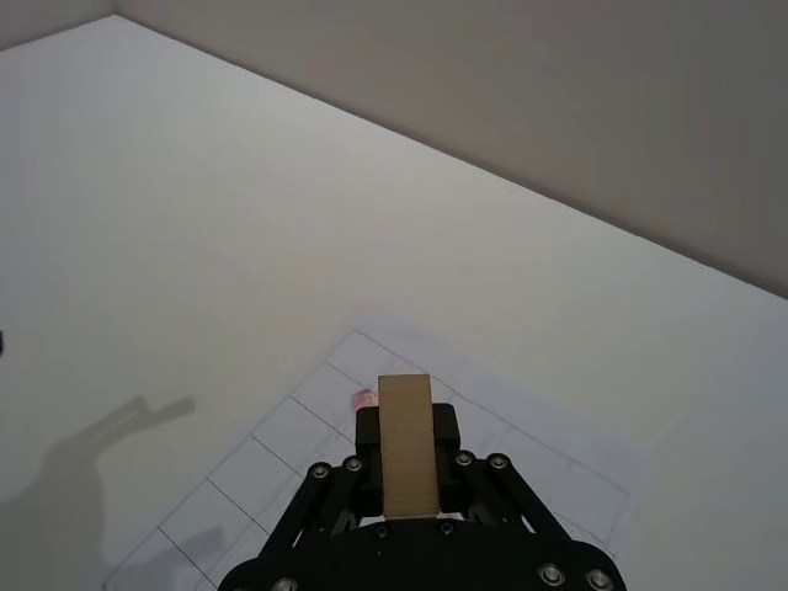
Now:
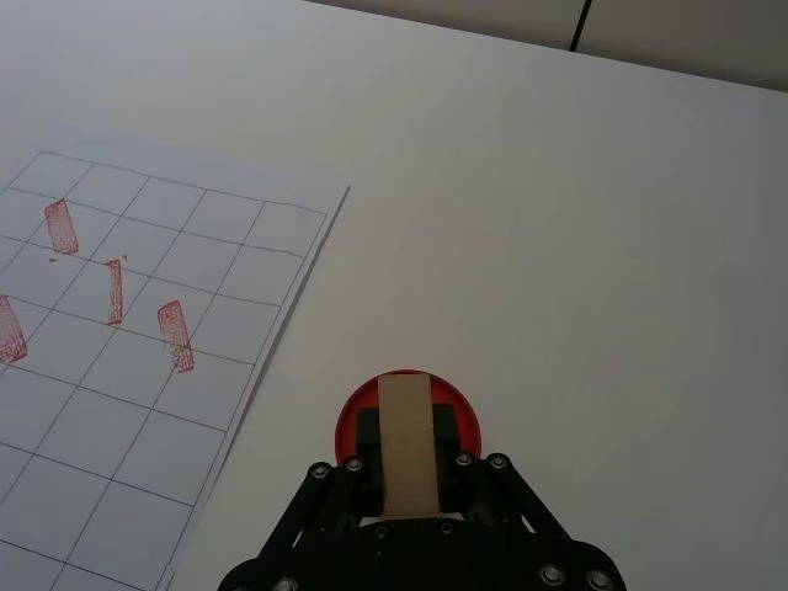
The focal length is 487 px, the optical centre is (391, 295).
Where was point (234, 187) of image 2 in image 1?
[532, 429]
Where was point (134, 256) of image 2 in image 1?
hidden
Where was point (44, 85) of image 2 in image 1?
[365, 259]
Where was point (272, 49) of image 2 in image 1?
[578, 274]
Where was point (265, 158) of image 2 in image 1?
[566, 402]
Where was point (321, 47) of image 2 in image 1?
[629, 284]
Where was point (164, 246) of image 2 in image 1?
hidden
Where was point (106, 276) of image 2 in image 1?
hidden
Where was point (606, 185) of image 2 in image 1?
out of view
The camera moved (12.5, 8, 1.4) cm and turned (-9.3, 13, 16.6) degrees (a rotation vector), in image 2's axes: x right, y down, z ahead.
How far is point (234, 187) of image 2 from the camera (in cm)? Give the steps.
Match in image 1: (532, 429)
Lens distortion: small
Corrected for the turn = (532, 429) rotated by (9.3, -13, -16.6) degrees = (436, 317)
Disparity in x = 436 - 234 = 202 px
Pixels from centre = 436 - 391 = 45 px
Depth = (focal length * move right - pixels from centre * move ahead) / disparity = (487 * 12.5 - 45 * 1.4) / 202 = (6087.5 - 63) / 202 = 6024.5 / 202 = 29.8 cm
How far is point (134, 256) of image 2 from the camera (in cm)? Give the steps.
Match in image 1: hidden, so can't triangulate
Estimated depth ~ 27.0 cm
